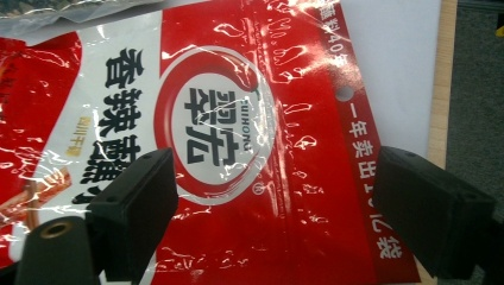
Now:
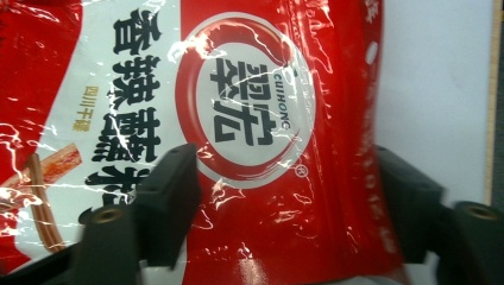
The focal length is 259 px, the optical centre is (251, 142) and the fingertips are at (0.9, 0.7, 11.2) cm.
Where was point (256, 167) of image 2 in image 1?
[220, 186]
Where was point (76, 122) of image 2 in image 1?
[69, 149]
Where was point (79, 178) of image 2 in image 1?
[67, 198]
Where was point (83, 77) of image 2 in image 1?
[78, 109]
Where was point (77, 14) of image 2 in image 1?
[77, 55]
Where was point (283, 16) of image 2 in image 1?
[250, 45]
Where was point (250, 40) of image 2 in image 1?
[220, 70]
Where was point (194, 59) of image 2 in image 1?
[170, 90]
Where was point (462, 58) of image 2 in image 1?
[409, 84]
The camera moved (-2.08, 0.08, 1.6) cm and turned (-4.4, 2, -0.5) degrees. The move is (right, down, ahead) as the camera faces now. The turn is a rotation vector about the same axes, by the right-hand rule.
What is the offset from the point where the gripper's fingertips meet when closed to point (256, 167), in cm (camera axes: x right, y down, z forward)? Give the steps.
In image 1: (220, 186)
Lens distortion: small
Without the rotation = (220, 186) rotated by (4.4, -2, 0.5) degrees = (211, 166)
Parallax in x = 211 - 256 = -45 px
Pixels from centre = 211 - 251 = -40 px
Depth = (focal length * move right - pixels from centre * move ahead) / parallax = (259 * (-2.08) - (-40) * 1.6) / (-45) = (-538.72 - (-64)) / (-45) = -474.72 / (-45) = 10.5 cm
Right of the camera = (x - centre x) * depth / focal length = (256 - 251) * 10.5 / 259 = 0.2 cm
Down from the camera = (y - centre y) * depth / focal length = (167 - 142) * 10.5 / 259 = 1.0 cm
From the fingertips = (right, down, depth) - fingertips = (0.2, 1.0, 10.5) - (0.9, 0.7, 11.2) = (-0.7, 0.3, -0.7) cm
Between the fingers? yes
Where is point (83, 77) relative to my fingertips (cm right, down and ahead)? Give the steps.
In image 1: (78, 109)
Lens distortion: small, but there's too little parallax to triangulate reliably
Depth: about 13.1 cm
Right of the camera = (x - centre x) * depth / focal length = (83 - 251) * 13.1 / 259 = -8.5 cm
Down from the camera = (y - centre y) * depth / focal length = (77 - 142) * 13.1 / 259 = -3.3 cm
From the fingertips = (right, down, depth) - fingertips = (-8.5, -3.3, 13.1) - (0.9, 0.7, 11.2) = (-9.4, -4.0, 1.9) cm
Between the fingers? no
